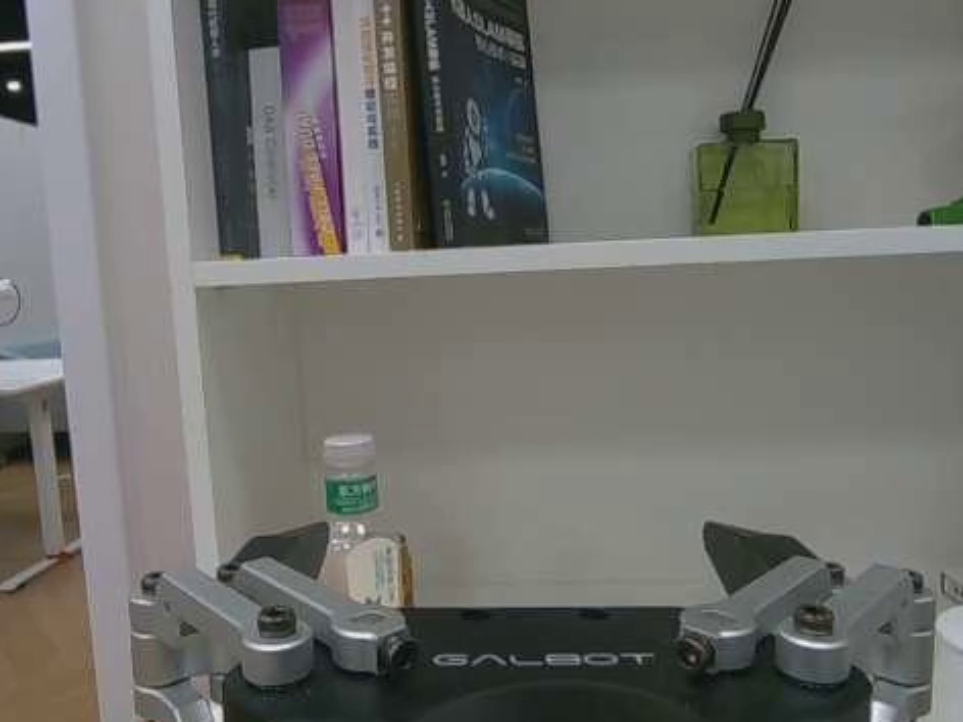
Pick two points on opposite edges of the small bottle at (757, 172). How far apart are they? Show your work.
Physical size ≈ 9.1 cm
Opposite edges: (696, 172), (796, 172)
Size in pixels = 796 - 696 = 100 px
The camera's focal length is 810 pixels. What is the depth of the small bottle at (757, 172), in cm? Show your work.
Distance = focal length × physical size / size in pixels = 810 × 9.1 / 100 = 73.7 cm
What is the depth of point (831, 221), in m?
0.78
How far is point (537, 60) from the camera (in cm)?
77.7
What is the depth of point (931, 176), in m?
0.76
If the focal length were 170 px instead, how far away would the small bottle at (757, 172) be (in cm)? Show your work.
Distance = focal length × physical size / size in pixels = 170 × 9.1 / 100 = 15.5 cm
